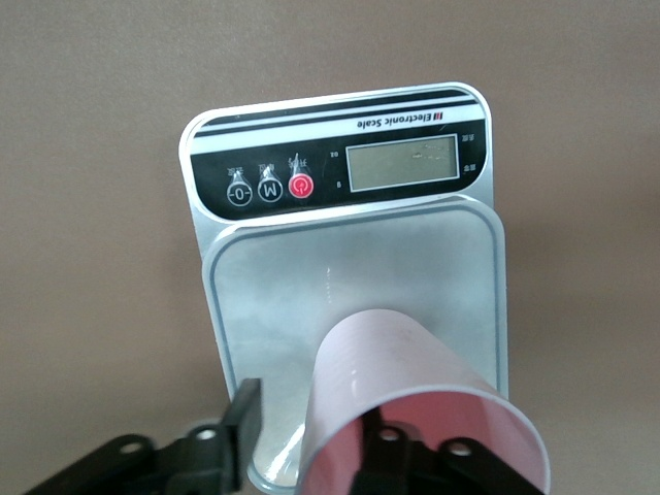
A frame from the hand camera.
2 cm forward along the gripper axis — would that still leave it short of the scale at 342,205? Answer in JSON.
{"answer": true}

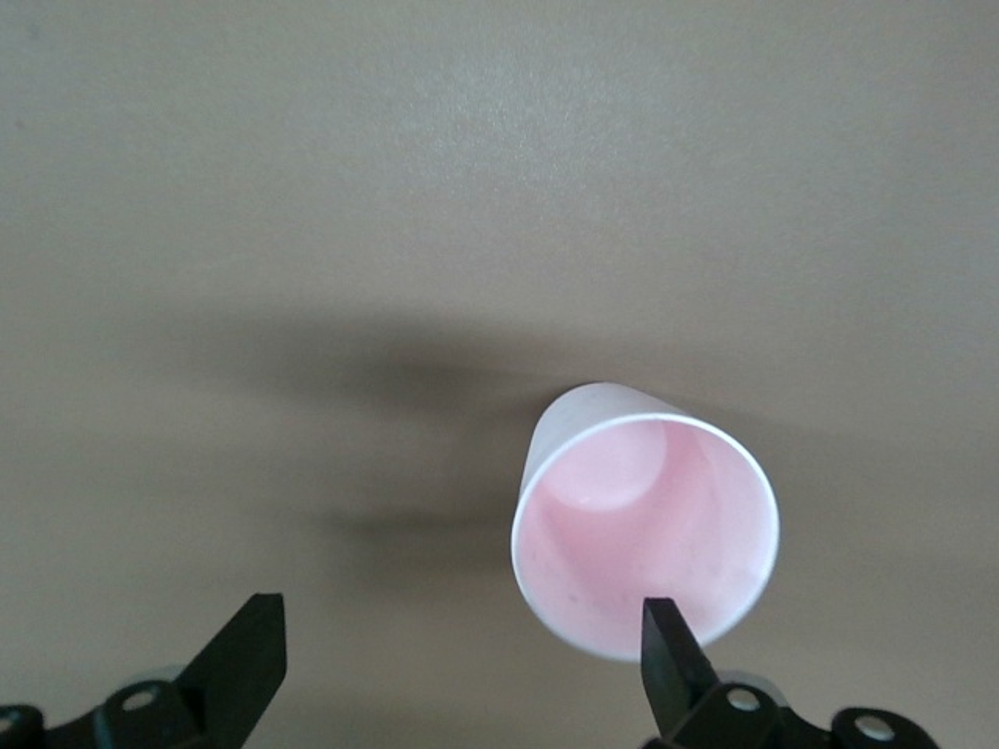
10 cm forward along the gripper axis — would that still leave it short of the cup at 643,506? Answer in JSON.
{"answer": false}

